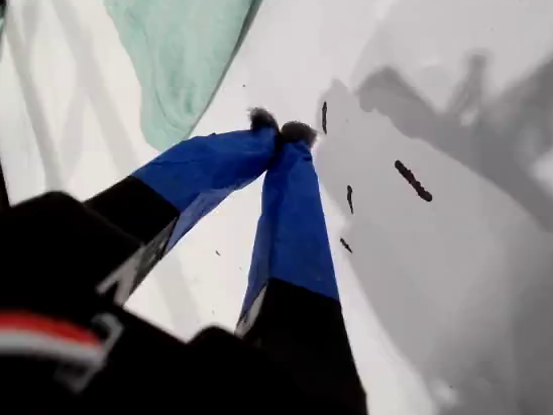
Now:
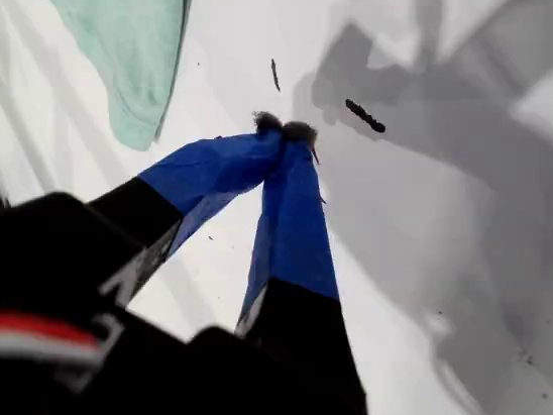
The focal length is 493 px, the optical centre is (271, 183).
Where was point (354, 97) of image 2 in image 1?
[406, 163]
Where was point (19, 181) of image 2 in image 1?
[18, 144]
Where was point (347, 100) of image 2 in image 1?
[397, 161]
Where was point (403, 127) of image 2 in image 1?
[451, 204]
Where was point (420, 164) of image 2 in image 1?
[461, 242]
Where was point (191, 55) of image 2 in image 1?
[240, 77]
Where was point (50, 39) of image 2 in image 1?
[87, 20]
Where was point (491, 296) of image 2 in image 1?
[506, 382]
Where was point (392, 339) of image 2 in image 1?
[393, 396]
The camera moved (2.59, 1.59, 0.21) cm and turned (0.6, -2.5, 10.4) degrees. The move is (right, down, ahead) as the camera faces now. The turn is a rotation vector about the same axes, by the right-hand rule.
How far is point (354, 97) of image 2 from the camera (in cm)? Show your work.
Match in image 1: (406, 163)
Lens distortion: small
Without the rotation = (406, 163) rotated by (-0.6, 2.5, -10.4) degrees = (424, 142)
Parallax in x = 424 − 354 = 70 px
Pixels from centre = 424 − 271 = 153 px
Depth = (focal length × move right − pixels from centre × move ahead) / parallax = (493 × 2.59 − 153 × 0.21) / 70 = (1276.87 − 32.13) / 70 = 1244.74 / 70 = 17.8 cm
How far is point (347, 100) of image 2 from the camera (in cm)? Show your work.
Match in image 1: (397, 161)
Lens distortion: small
Without the rotation = (397, 161) rotated by (-0.6, 2.5, -10.4) degrees = (414, 141)
Parallax in x = 414 − 347 = 67 px
Pixels from centre = 414 − 271 = 143 px
Depth = (focal length × move right − pixels from centre × move ahead) / parallax = (493 × 2.59 − 143 × 0.21) / 67 = (1276.87 − 30.03) / 67 = 1246.84 / 67 = 18.6 cm
